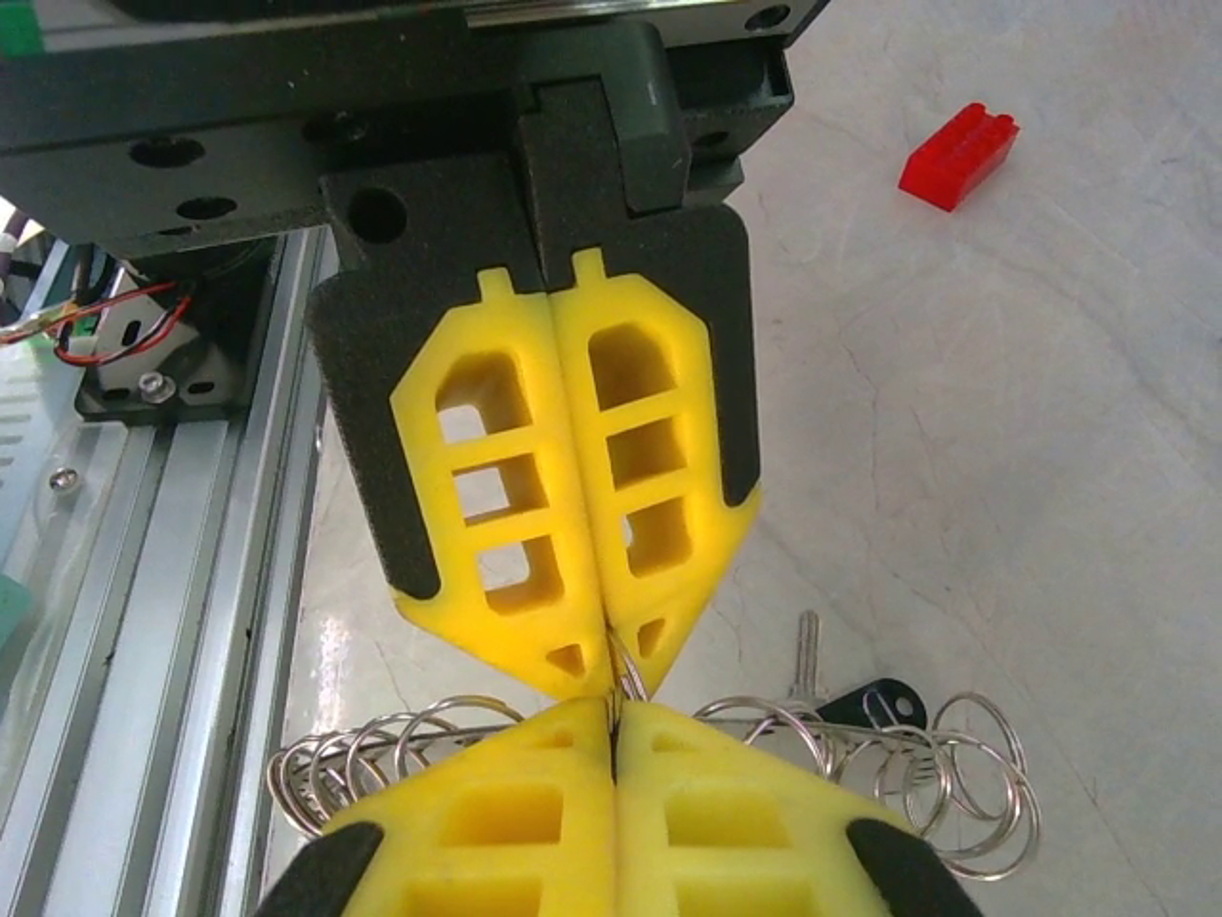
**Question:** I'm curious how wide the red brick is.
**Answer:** about 3.6 cm

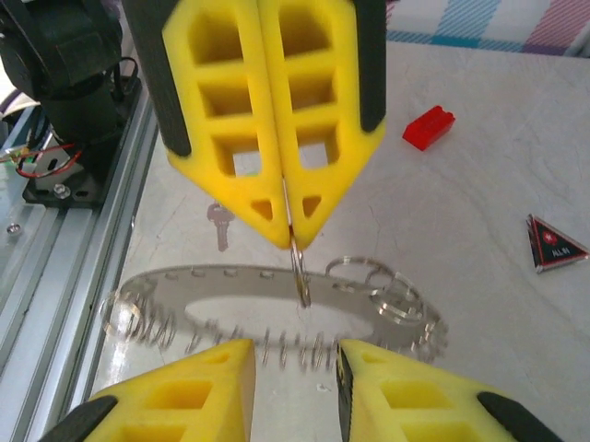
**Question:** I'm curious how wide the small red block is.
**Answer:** about 3.6 cm

